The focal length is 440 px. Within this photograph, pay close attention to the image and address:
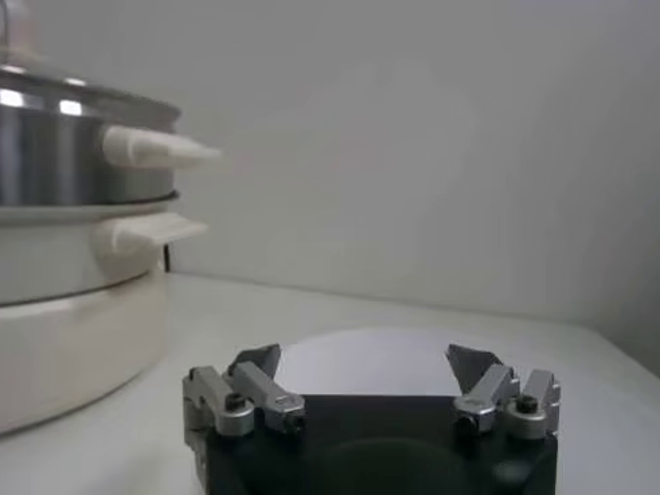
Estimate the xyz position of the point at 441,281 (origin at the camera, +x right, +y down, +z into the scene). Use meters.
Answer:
(0.161, 0.049, 0.630)

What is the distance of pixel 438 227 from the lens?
24.23 inches

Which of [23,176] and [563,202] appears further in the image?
[563,202]

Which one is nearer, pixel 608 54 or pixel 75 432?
pixel 75 432

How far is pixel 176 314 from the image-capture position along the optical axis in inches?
20.52

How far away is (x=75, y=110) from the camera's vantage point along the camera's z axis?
265mm

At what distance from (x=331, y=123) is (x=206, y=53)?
0.198m

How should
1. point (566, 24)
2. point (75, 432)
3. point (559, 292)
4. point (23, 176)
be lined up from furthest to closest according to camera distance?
point (559, 292)
point (566, 24)
point (75, 432)
point (23, 176)

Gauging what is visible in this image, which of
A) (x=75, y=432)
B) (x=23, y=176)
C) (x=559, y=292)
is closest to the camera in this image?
(x=23, y=176)

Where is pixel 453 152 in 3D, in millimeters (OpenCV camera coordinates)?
(169, -129, 594)

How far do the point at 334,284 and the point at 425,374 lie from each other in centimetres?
25.5

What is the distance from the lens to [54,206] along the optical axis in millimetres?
267

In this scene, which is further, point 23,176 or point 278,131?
point 278,131

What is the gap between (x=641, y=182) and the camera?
0.573 metres

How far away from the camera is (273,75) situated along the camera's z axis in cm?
60.6

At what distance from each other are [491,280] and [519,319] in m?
0.074

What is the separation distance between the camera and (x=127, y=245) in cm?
29.3

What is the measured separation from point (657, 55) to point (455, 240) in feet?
1.123

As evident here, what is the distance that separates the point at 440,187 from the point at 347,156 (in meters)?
0.135

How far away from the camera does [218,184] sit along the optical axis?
641mm

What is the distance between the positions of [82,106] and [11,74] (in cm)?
3.7

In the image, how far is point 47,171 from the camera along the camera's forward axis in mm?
260

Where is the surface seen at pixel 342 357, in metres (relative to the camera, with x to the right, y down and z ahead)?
(0.011, 0.102, 0.410)
